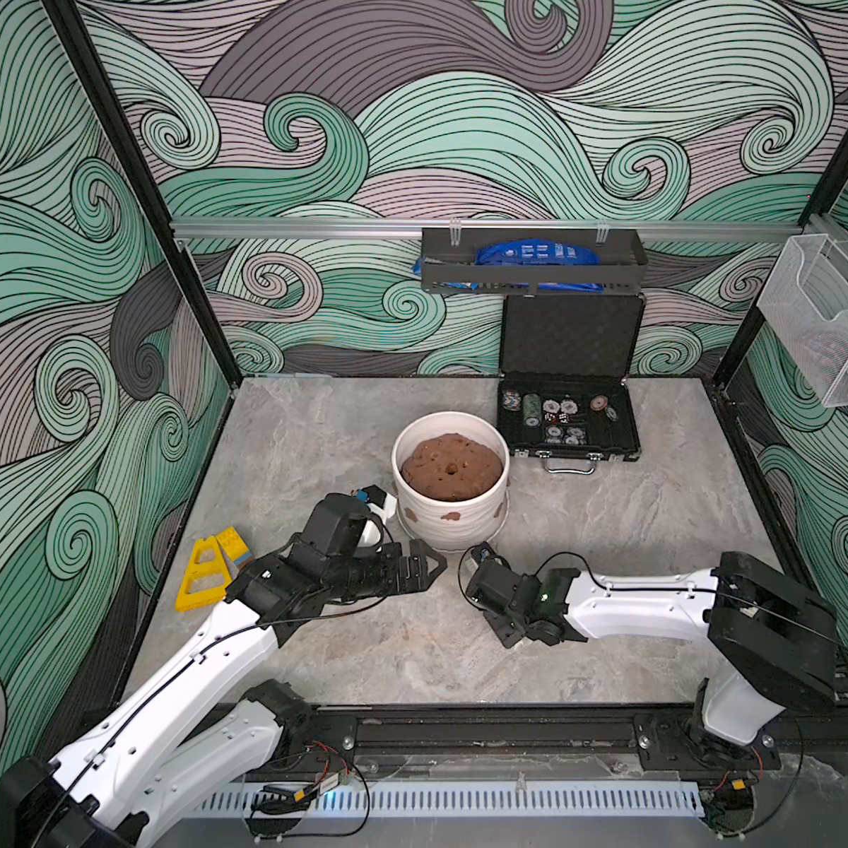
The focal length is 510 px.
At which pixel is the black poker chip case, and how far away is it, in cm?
(564, 395), 118.5 cm
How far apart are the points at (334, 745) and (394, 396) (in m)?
0.695
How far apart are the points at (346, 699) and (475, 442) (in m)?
0.477
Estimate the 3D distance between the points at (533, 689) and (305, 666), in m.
0.362
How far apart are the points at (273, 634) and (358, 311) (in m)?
0.779
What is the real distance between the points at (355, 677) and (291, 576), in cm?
35.8
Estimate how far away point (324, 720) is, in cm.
77.0
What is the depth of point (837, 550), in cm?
91.2
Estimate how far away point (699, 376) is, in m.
1.264
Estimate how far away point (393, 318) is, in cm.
115.6
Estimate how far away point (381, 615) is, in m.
0.869
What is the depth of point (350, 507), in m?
0.596
